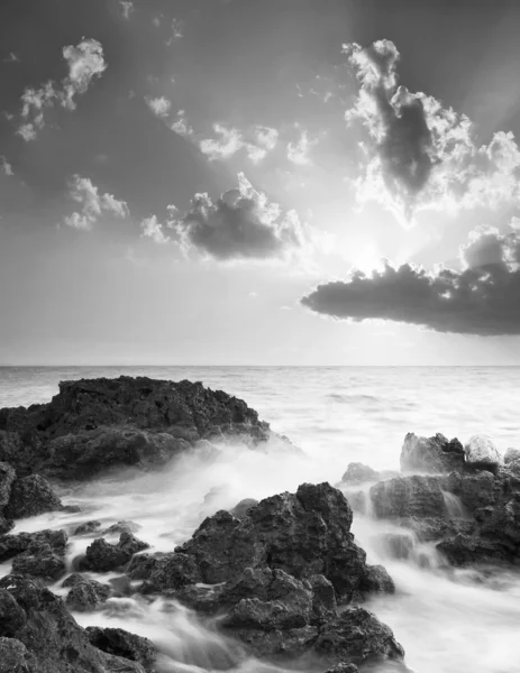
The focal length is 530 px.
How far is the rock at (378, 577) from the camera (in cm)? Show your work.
Edge pixels: (360, 585), (395, 585)
True size: about 36.8 cm
Size in the image = 395 - 360 = 35 px
Distance = focal length * true size / size in the image = 530 * 36.8 / 35 = 557.3 cm
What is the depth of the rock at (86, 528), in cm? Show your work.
Edge pixels: (73, 530), (100, 525)
True size: about 36.4 cm
Size in the image = sqrt((100 - 73)^2 + (530 - 525)^2) = 27 px
Distance = focal length * true size / size in the image = 530 * 36.4 / 27 = 714.5 cm
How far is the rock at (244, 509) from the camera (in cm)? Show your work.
Edge pixels: (234, 517), (253, 498)
True size: about 34.2 cm
Size in the image = sqrt((253 - 234)^2 + (517 - 498)^2) = 27 px
Distance = focal length * true size / size in the image = 530 * 34.2 / 27 = 671.3 cm
